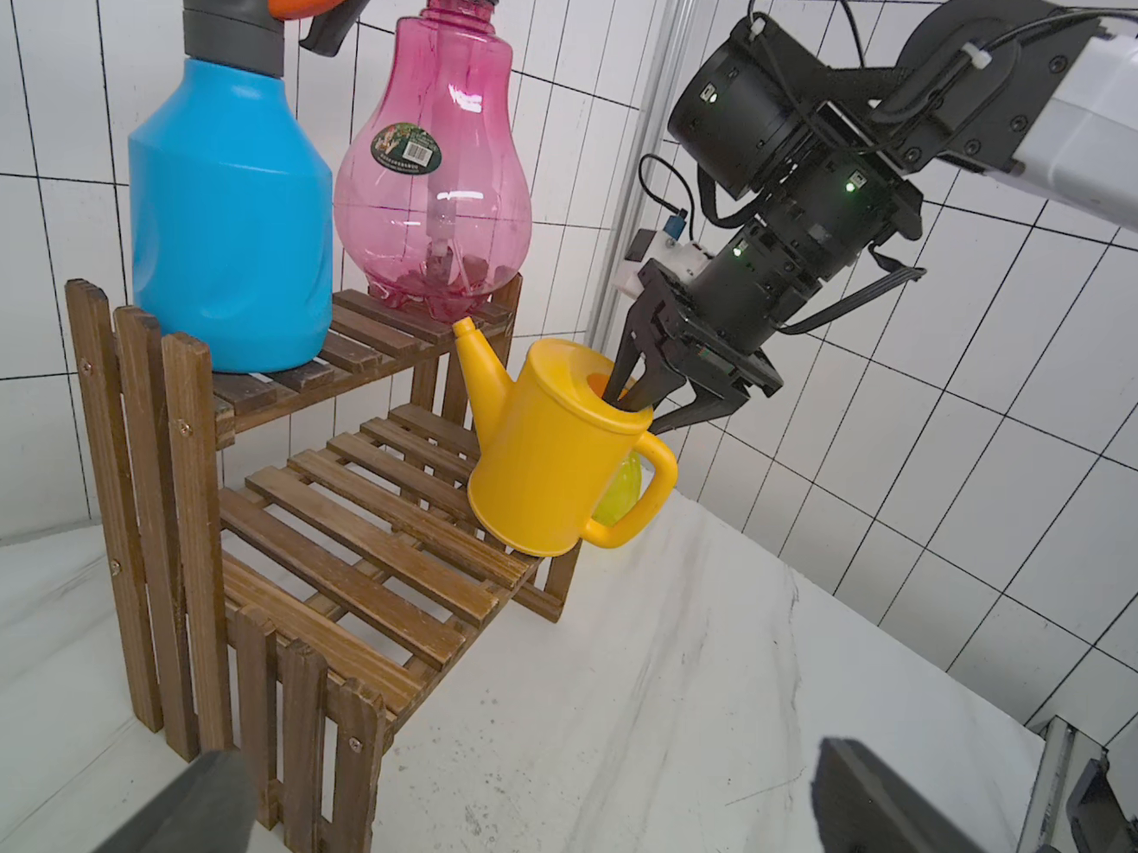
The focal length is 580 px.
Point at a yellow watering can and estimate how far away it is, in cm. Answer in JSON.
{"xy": [548, 457], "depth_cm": 35.3}
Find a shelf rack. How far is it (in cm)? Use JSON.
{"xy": [350, 547], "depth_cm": 37.4}
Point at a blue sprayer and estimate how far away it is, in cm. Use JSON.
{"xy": [230, 233], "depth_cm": 26.1}
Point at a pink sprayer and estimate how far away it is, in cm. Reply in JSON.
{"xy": [430, 187], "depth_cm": 35.8}
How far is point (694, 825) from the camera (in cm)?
43.1
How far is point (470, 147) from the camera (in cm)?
35.5
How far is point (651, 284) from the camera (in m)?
0.319
